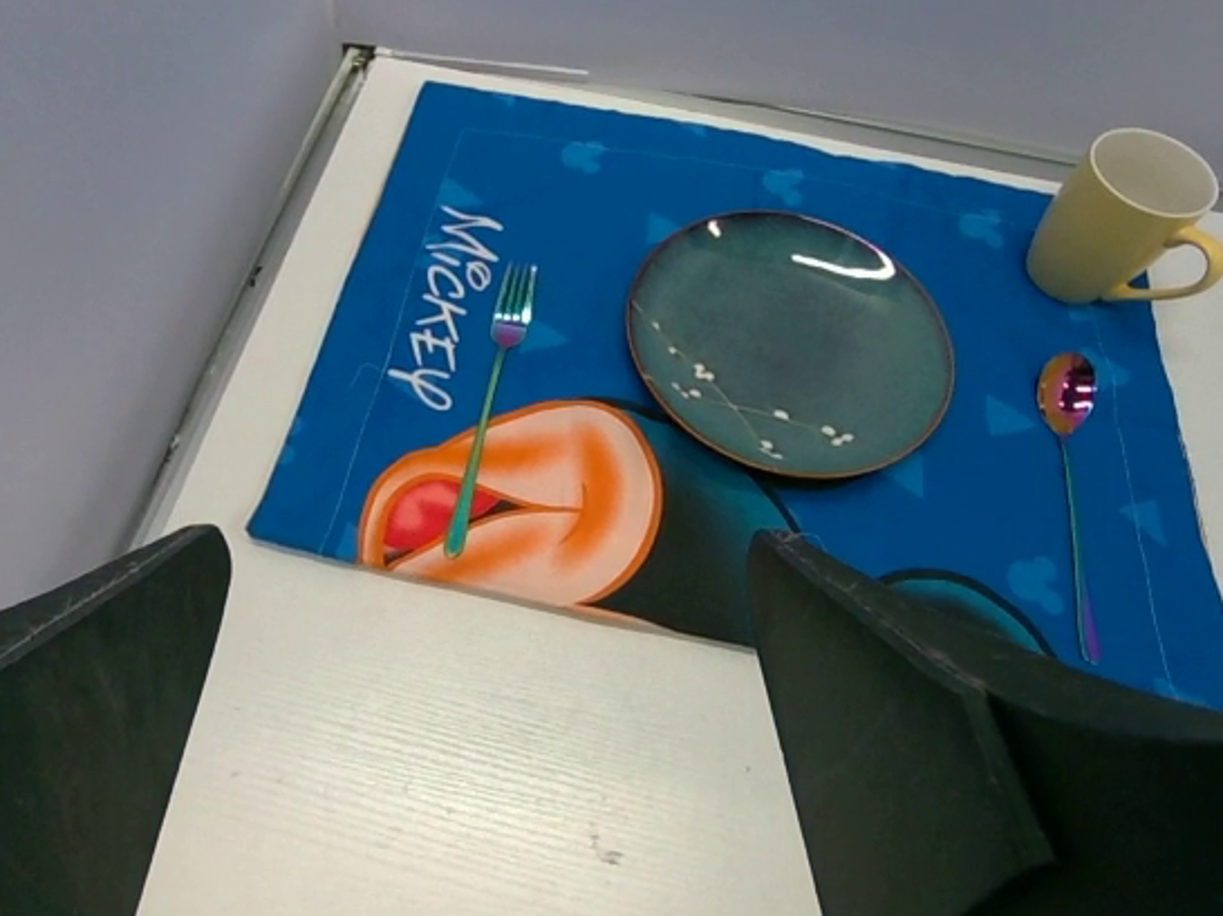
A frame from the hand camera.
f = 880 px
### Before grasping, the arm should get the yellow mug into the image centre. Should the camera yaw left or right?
Right

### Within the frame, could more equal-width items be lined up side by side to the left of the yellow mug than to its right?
Yes

